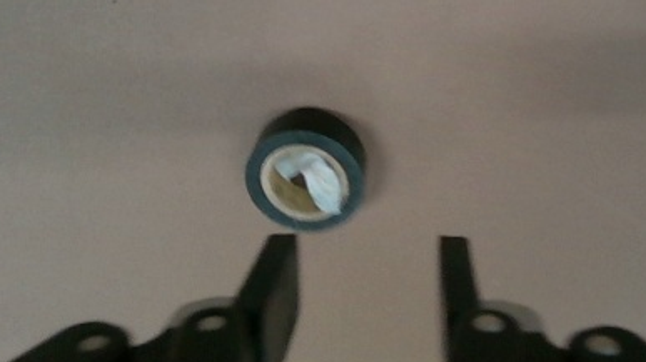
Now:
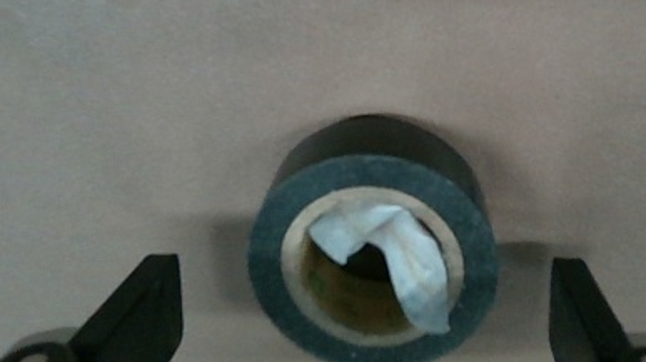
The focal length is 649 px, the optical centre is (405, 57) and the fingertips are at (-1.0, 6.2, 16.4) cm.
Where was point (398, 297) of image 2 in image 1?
[312, 197]
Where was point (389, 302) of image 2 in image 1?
[311, 202]
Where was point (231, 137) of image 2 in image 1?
[236, 115]
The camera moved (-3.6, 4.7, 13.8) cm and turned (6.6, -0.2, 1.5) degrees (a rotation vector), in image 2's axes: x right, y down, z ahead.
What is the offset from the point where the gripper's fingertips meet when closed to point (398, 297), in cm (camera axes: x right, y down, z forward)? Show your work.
Match in image 1: (312, 197)
Lens distortion: small
With the camera's turn undone = (312, 197) rotated by (-6.6, 0.2, -1.5) degrees = (316, 280)
Disparity in x = 316 − 398 = -82 px
Pixels from centre = 316 − 405 = -89 px
Depth = (focal length × move right − pixels from centre × move ahead) / disparity = (649 × (-3.6) − (-89) × 13.8) / (-82) = (-2336.4 − (-1228.2)) / (-82) = -1108.2 / (-82) = 13.5 cm
Right of the camera = (x − centre x) × depth / focal length = (398 − 405) × 13.5 / 649 = -0.1 cm
Down from the camera = (y − centre y) × depth / focal length = (297 − 57) × 13.5 / 649 = 5.0 cm
Offset = (right, down, depth) − fingertips = (-0.1, 5.0, 13.5) − (-1.0, 6.2, 16.4) = (0.9, -1.2, -2.9) cm
Between the fingers? maybe
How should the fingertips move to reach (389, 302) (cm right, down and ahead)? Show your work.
Match in image 1: (311, 202)
Lens distortion: small
With the camera's turn undone = (311, 202) rotated by (-6.6, 0.2, -1.5) degrees = (315, 285)
Disparity in x = 315 − 389 = -74 px
Pixels from centre = 315 − 405 = -90 px
Depth = (focal length × move right − pixels from centre × move ahead) / disparity = (649 × (-3.6) − (-90) × 13.8) / (-74) = (-2336.4 − (-1242)) / (-74) = -1094.4 / (-74) = 14.8 cm
Right of the camera = (x − centre x) × depth / focal length = (389 − 405) × 14.8 / 649 = -0.4 cm
Down from the camera = (y − centre y) × depth / focal length = (302 − 57) × 14.8 / 649 = 5.6 cm
Offset = (right, down, depth) − fingertips = (-0.4, 5.6, 14.8) − (-1.0, 6.2, 16.4) = (0.6, -0.6, -1.6) cm
Between the fingers? yes
